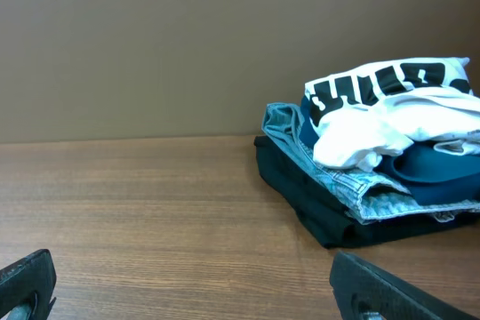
From the end effector fingertips to the dark cloth at (444, 177) it is 299 millimetres.
